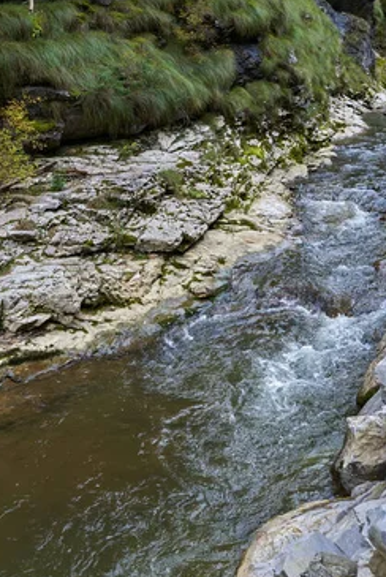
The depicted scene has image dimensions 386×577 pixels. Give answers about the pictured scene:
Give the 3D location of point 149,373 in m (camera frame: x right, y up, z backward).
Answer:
(-0.59, -1.15, -7.99)

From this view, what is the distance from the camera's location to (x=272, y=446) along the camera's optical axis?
6.61m

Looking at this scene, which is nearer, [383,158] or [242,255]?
[242,255]

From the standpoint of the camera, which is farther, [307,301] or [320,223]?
[320,223]

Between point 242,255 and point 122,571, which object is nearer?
point 122,571

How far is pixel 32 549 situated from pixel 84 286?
4.33 m

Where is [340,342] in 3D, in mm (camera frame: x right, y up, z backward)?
(2089, -763, -8532)

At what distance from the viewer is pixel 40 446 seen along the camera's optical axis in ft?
21.6

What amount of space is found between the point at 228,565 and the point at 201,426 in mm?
1992

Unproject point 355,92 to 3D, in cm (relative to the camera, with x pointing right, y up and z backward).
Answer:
(606, 735, -2264)

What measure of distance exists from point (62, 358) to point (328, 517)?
4439 millimetres

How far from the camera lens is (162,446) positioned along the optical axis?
21.7 ft

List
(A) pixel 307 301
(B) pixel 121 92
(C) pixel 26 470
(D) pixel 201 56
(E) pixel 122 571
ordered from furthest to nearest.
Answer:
(D) pixel 201 56 > (B) pixel 121 92 > (A) pixel 307 301 > (C) pixel 26 470 > (E) pixel 122 571

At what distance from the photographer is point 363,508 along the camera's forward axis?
421 centimetres

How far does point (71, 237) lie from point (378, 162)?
1006 centimetres

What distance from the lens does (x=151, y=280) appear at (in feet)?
31.4

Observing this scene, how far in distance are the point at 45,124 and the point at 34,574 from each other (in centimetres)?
805

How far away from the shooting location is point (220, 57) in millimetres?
14424

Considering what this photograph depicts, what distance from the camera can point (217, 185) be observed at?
40.0 feet

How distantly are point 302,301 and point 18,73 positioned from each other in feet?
21.2

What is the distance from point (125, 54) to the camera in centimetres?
1217

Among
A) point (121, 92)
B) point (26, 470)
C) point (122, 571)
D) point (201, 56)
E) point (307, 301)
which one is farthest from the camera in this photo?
point (201, 56)

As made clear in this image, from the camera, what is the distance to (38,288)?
8537 millimetres
